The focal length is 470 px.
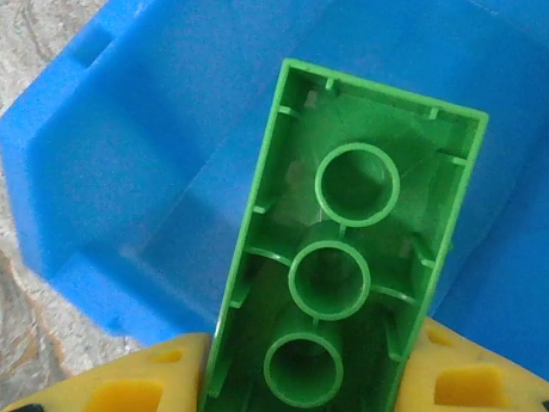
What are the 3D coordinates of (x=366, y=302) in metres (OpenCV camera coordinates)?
(0.016, 0.017, 0.082)

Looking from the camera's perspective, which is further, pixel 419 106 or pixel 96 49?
pixel 96 49

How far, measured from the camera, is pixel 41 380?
0.694 feet

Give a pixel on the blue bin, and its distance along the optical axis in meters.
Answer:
(68, 163), 0.131 meters

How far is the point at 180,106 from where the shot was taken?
0.557 feet

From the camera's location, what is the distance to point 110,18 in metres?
0.121

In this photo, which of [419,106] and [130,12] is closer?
[419,106]

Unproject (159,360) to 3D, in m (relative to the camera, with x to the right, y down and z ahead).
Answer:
(-0.019, 0.025, 0.079)

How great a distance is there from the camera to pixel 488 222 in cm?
21.2

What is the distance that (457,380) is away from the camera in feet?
0.229

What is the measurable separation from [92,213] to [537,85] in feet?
0.700

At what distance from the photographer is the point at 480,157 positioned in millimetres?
220

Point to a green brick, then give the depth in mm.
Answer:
(355, 246), 75 mm

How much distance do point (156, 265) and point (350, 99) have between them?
158mm

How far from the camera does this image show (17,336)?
21.6 cm

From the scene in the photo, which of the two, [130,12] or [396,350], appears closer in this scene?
[396,350]

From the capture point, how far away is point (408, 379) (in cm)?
7.1

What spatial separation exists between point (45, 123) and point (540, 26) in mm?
227

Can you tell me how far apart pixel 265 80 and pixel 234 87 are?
0.032 metres
